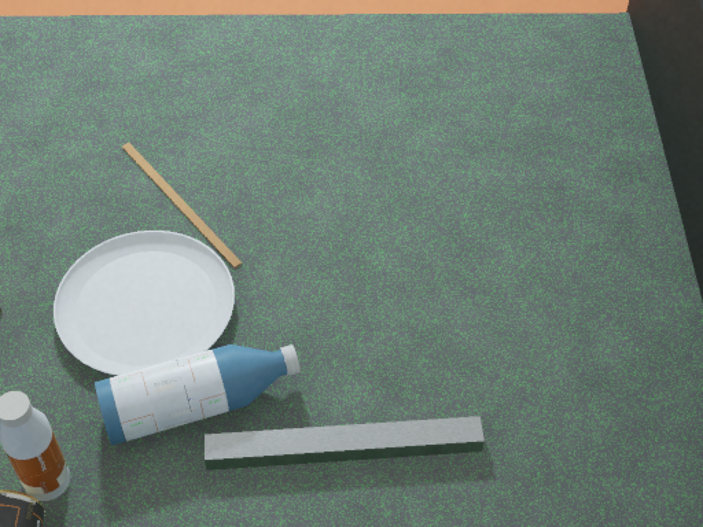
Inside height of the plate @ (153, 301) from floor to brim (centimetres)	1.2
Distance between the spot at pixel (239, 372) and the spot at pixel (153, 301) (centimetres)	17.7
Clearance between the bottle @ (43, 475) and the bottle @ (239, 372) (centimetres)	4.6
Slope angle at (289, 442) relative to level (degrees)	0
